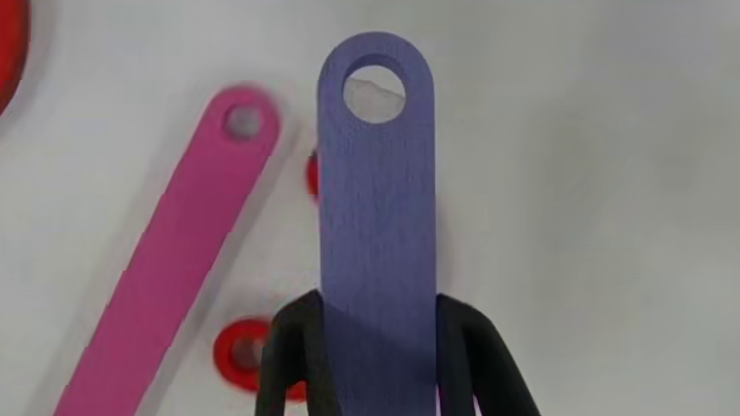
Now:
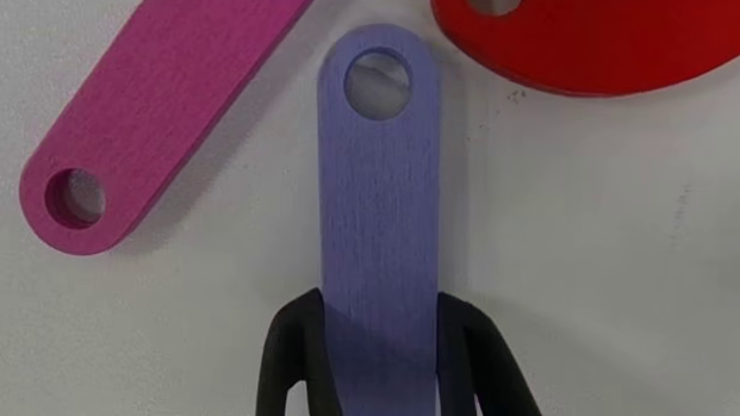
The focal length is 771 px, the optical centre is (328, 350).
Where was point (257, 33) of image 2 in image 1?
[122, 407]
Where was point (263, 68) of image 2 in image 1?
out of view
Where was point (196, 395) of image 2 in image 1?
out of view
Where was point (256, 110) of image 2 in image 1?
out of view
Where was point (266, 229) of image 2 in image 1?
out of view
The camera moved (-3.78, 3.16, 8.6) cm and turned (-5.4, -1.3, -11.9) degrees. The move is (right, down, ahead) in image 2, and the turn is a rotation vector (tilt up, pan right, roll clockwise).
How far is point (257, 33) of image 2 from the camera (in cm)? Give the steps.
Match in image 1: (122, 407)
Lens distortion: small
Corrected for the turn = (122, 407) rotated by (5.4, 1.3, 11.9) degrees = (141, 293)
Disparity in y = 293 − 33 = 260 px
Pixels from centre = 293 − 350 = -57 px
Depth = (focal length × move down − pixels from centre × move ahead) / disparity = (771 × 3.16 − (-57) × 8.6) / 260 = (2436.36 − (-490.2)) / 260 = 2926.56 / 260 = 11.3 cm
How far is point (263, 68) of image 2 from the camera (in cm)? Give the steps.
Match in image 1: out of view, so can't triangulate
Depth by eye ≈ 11.8 cm
